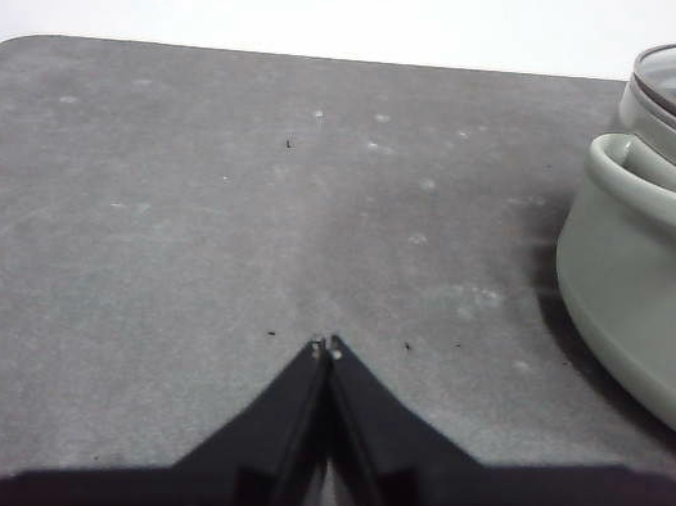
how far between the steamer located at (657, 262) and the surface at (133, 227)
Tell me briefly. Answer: Around 29.7 cm.
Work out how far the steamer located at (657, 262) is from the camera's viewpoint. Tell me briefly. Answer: Estimated at 24.1 cm.
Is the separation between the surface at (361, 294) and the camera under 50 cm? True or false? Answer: true
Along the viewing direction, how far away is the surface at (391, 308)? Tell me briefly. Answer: Roughly 33.6 cm from the viewpoint.
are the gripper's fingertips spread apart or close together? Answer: close together
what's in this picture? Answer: a dark gripper points out over a worn grey tabletop with a few small dark specks, and a rounded pale grey-green appliance with a clear-looking lid is partly in view on the right.
